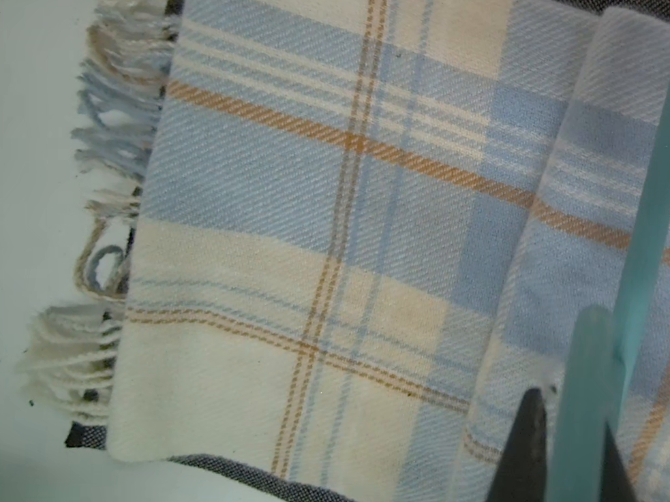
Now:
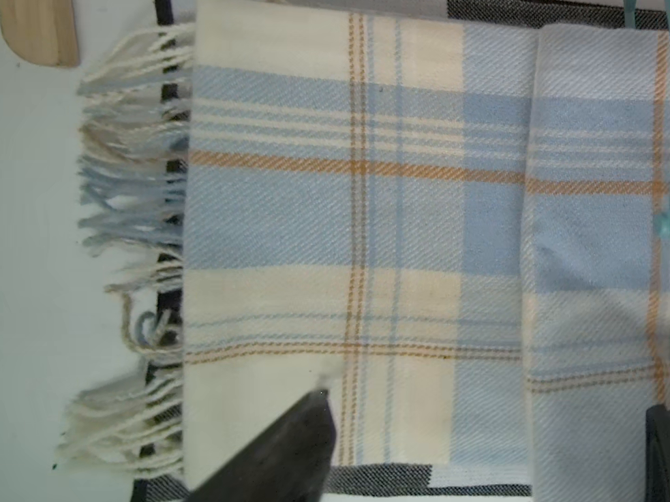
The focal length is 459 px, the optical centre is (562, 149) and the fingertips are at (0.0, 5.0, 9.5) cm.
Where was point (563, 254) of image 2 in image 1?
[550, 306]
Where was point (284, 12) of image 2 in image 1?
out of view
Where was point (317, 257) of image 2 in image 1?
[290, 235]
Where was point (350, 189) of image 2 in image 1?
[341, 167]
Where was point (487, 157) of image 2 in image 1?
[510, 168]
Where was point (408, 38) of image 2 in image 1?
out of view
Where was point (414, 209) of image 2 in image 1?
[409, 209]
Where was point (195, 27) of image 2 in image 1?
out of view
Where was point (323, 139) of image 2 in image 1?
[320, 100]
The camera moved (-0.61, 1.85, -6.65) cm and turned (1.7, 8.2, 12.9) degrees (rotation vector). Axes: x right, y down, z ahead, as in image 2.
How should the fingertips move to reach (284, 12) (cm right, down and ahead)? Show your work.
Match in image 1: out of view, so can't triangulate
Depth: about 24.9 cm
Right of the camera: about -15.1 cm
Down from the camera: about -7.0 cm
From the fingertips = (right, down, depth) - fingertips = (-15.1, -7.0, 24.9) - (0.0, 5.0, 9.5) = (-15.1, -12.0, 15.4) cm
Between the fingers? no
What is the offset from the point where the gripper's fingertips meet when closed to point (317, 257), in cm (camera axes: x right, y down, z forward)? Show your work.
Match in image 1: (290, 235)
Lens distortion: small
With the camera's turn undone = (290, 235) rotated by (-1.7, -8.2, -12.9) degrees = (222, 332)
Disparity in x = 222 - 317 = -95 px
Pixels from centre = 222 - 562 = -340 px
Depth = (focal length * move right - pixels from centre * move ahead) / disparity = (459 * (-0.61) - (-340) * (-6.65)) / (-95) = (-279.99 - 2261) / (-95) = -2540.99 / (-95) = 26.7 cm
Right of the camera: about -14.3 cm
Down from the camera: about 5.9 cm
From the fingertips = (right, down, depth) - fingertips = (-14.3, 5.9, 26.7) - (0.0, 5.0, 9.5) = (-14.3, 0.9, 17.2) cm
Between the fingers? no
